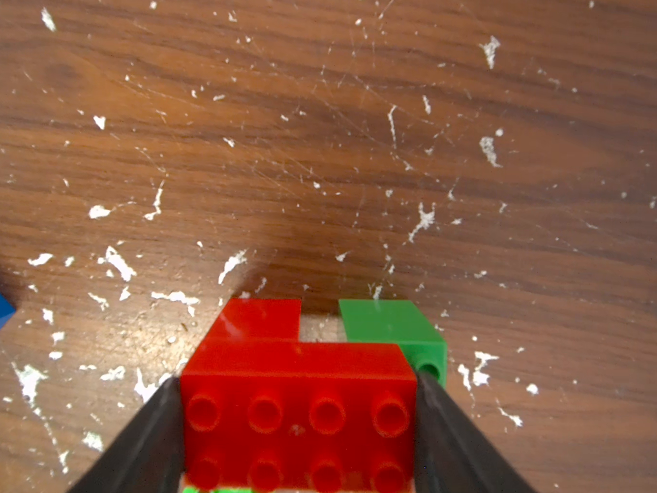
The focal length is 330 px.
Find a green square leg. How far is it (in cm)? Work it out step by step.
Position in the image: (391, 326)
Opposite edges: (339, 302), (446, 353)
Size in pixels = √((446 - 339)² + (353 - 302)²) = 119 px
Physical size ≈ 4.3 cm
Depth = focal length · physical size / size in pixels = 330 · 4.3 / 119 = 11.9 cm
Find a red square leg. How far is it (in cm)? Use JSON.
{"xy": [256, 319], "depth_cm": 12.1}
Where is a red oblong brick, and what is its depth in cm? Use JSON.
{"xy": [298, 414], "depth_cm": 8.5}
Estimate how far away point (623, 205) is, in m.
0.133
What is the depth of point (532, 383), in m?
0.141
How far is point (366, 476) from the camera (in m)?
0.086
